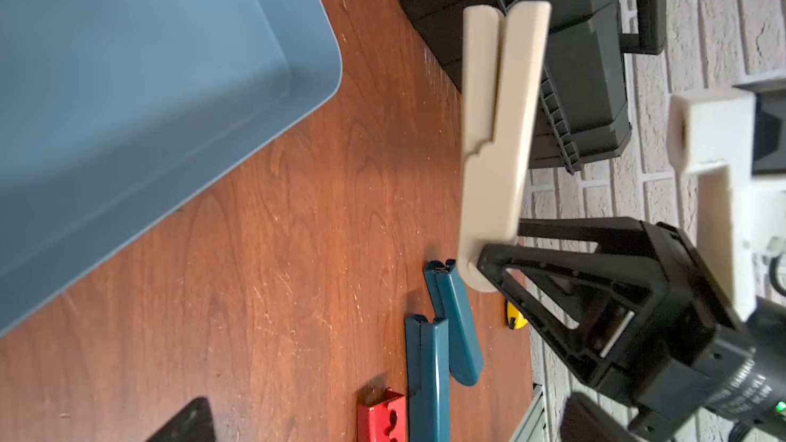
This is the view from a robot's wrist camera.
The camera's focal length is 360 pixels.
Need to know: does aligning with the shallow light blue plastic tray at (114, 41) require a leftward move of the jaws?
yes
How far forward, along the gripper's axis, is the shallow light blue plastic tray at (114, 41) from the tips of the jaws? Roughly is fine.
0.12 meters
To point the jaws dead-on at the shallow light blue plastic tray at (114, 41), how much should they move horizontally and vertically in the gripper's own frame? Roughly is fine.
left by 0.13 meters and up by 0.08 meters
